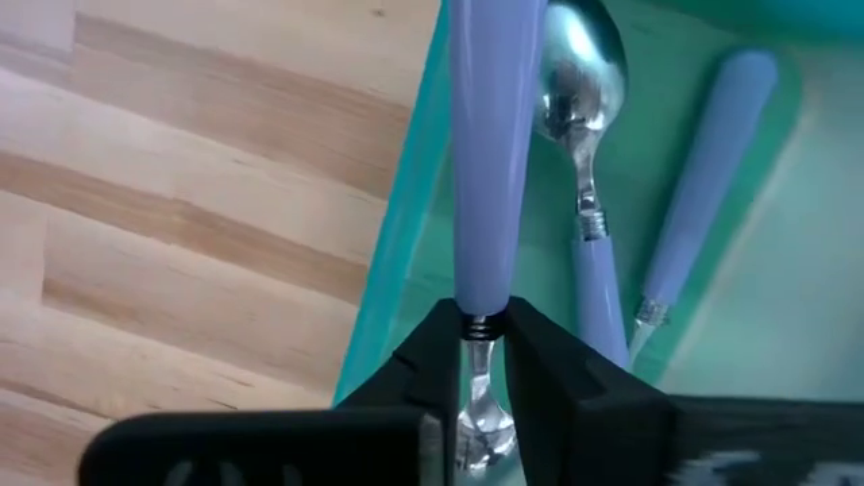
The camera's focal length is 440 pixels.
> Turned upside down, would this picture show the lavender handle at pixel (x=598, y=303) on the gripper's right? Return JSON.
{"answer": "no"}
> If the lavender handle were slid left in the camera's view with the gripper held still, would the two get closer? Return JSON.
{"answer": "yes"}
